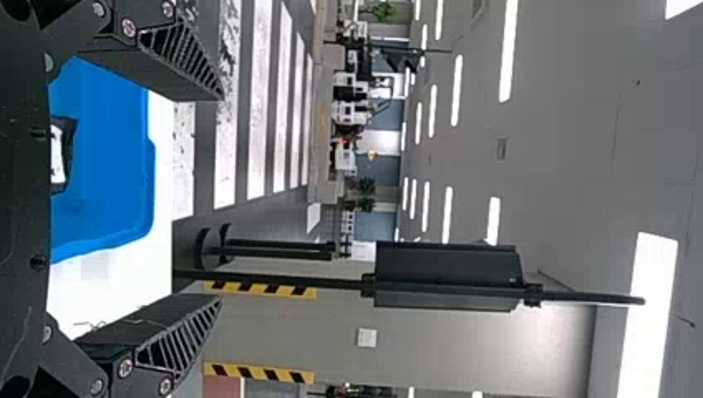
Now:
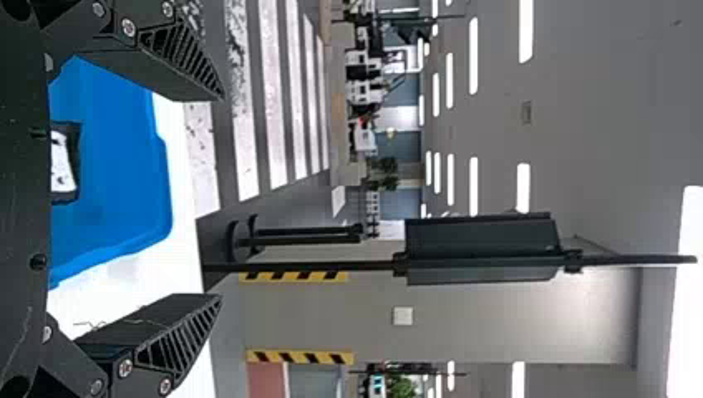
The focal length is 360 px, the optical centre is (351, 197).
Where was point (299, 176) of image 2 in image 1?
[276, 189]
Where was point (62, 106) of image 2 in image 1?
[59, 101]
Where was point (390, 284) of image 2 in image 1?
[357, 304]
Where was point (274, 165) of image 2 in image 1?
[252, 175]
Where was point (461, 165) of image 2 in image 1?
[437, 193]
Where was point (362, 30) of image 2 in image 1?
[352, 53]
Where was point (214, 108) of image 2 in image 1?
[198, 114]
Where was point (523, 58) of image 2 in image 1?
[502, 98]
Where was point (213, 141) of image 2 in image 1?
[193, 147]
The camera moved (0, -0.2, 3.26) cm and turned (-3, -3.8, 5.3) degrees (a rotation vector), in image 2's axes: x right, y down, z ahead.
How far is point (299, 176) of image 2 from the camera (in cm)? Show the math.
Same point in image 1: (276, 189)
Lens distortion: small
Without the rotation = (276, 189) rotated by (3, 3.8, -5.3) degrees = (299, 176)
Disparity in x = 299 - 299 = 0 px, too small to triangulate
Depth ~ 446.5 cm
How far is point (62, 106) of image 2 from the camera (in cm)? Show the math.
Same point in image 1: (59, 101)
Lens distortion: small
Without the rotation = (59, 101) rotated by (3, 3.8, -5.3) degrees = (85, 111)
Disparity in x = 85 - 62 = 23 px
Pixels from centre = 85 - 351 = -266 px
Depth = (focal length * move right - pixels from centre * move ahead) / disparity = (360 * 0 - (-266) * 3.26) / 23 = (0 - (-867.16)) / 23 = 867.16 / 23 = 37.7 cm
